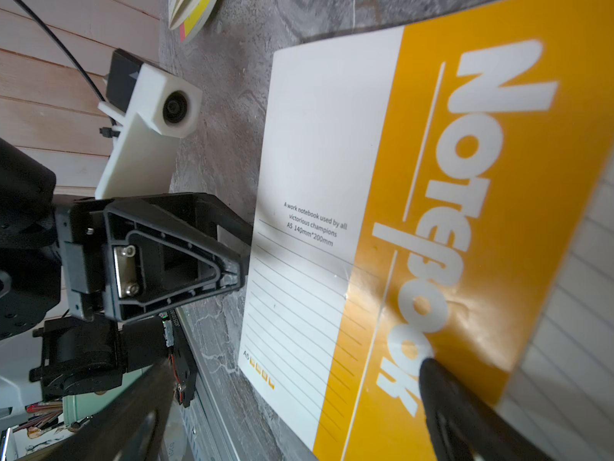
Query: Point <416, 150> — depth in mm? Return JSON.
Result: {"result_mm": 102}
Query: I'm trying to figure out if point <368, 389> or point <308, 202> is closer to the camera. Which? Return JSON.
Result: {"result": "point <368, 389>"}
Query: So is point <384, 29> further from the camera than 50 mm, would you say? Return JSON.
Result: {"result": true}
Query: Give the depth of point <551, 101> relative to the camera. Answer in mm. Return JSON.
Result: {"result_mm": 73}
